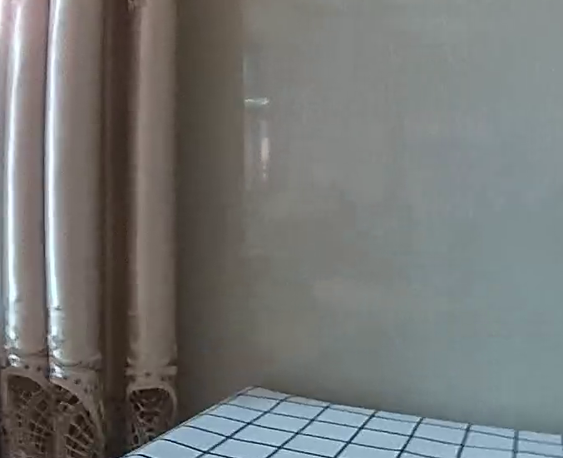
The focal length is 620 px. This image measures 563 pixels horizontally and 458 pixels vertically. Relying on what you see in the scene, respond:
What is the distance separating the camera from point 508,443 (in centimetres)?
50.7

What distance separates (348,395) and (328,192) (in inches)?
8.37

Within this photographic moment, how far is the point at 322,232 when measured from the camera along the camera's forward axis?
0.65 meters

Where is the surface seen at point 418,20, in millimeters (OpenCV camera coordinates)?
(145, -223, 617)

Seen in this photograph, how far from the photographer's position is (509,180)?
1.900 ft

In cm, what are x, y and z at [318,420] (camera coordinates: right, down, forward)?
(3.6, 17.6, 55.8)

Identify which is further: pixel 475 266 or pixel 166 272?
pixel 166 272

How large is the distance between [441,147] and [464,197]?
5.4 centimetres

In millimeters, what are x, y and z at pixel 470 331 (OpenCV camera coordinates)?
(188, 94, 589)

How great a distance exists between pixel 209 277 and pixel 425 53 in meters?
0.34

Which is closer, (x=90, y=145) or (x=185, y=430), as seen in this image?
(x=185, y=430)

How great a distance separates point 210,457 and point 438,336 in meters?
0.27

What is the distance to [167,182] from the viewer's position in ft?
2.15

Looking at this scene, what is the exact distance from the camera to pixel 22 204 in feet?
2.00

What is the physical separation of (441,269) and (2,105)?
1.620ft

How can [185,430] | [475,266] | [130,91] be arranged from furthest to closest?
[130,91] → [475,266] → [185,430]

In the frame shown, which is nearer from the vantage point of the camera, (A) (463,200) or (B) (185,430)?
(B) (185,430)

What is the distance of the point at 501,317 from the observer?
1.895ft

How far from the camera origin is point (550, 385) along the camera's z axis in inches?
21.84

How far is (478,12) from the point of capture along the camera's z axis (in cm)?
59.3

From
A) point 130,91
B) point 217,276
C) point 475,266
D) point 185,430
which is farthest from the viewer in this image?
point 217,276

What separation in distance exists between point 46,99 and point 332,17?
312 mm

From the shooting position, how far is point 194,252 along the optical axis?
708 mm
